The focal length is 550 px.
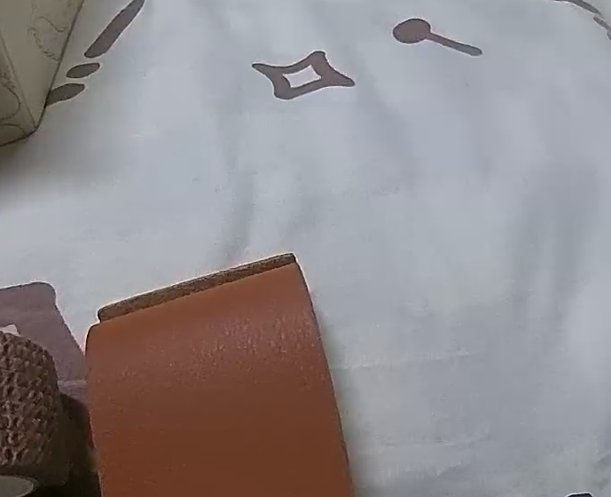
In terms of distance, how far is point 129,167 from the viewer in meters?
0.152

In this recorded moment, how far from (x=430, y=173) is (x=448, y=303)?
0.043 metres

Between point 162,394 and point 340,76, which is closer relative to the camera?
point 162,394

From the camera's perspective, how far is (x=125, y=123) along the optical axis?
0.166 meters

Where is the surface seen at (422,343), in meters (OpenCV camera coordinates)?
(0.025, 0.020, 0.116)

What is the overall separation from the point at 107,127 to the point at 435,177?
0.102m

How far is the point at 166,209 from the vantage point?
0.140m

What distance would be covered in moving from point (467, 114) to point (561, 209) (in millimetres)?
45

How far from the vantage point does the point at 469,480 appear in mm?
96

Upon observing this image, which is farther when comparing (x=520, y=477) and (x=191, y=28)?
(x=191, y=28)

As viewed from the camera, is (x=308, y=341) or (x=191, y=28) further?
(x=191, y=28)

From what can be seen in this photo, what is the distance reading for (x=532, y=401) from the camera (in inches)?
4.18

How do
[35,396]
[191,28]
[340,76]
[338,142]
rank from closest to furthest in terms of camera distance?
[35,396] < [338,142] < [340,76] < [191,28]

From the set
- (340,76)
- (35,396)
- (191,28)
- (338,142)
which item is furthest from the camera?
(191,28)

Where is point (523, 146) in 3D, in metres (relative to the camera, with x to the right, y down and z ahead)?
(0.066, -0.033, 0.158)

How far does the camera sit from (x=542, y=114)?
170 mm

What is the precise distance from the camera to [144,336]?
0.097 m

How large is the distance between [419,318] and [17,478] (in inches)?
3.49

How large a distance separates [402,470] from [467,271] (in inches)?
2.04

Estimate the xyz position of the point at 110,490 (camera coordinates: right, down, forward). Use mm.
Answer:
(-34, 40, 83)

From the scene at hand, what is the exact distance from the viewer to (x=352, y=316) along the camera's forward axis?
0.392ft

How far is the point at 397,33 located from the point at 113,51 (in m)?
0.111

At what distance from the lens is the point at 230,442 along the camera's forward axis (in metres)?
0.086
